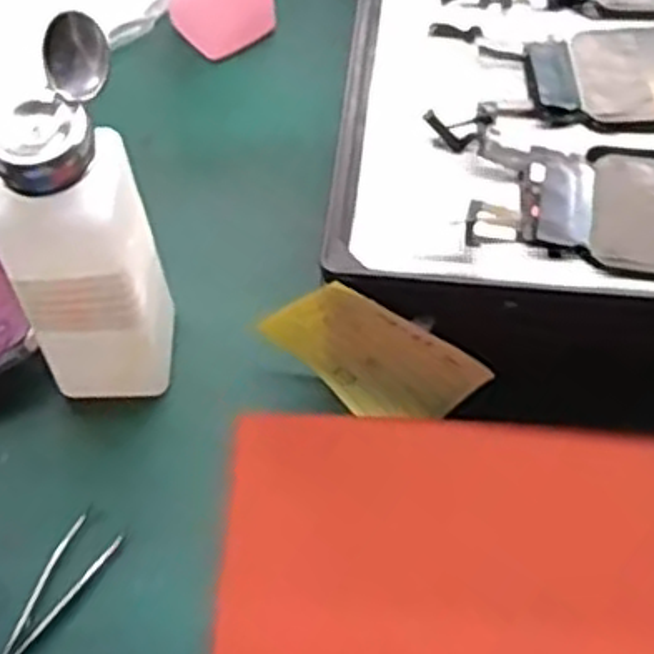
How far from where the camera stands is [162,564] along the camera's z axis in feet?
1.416

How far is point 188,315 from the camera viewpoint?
50.3cm

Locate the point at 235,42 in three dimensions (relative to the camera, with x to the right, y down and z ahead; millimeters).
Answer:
(-58, -181, 604)

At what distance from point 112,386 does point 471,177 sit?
0.201 m

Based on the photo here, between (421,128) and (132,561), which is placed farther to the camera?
(421,128)

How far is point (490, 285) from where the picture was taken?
427 mm

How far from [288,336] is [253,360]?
1.38 inches

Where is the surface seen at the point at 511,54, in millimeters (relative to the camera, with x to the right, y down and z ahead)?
(95, -141, 500)

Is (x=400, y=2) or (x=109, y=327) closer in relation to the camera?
(x=109, y=327)

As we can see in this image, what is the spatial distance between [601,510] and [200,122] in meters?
0.323

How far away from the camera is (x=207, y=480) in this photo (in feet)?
1.484

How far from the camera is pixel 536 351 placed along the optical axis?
44.7 centimetres

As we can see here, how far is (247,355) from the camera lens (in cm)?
49.0

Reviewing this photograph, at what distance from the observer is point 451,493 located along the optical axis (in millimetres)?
442

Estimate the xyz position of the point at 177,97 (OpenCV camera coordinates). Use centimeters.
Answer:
(-9.3, -14.3, 59.2)

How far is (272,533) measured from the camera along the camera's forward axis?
435 mm

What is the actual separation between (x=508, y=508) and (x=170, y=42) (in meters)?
0.363

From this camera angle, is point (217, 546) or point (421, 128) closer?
point (217, 546)

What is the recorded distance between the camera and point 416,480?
447mm

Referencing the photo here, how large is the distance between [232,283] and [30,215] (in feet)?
0.551

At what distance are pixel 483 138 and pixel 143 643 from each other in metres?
0.280
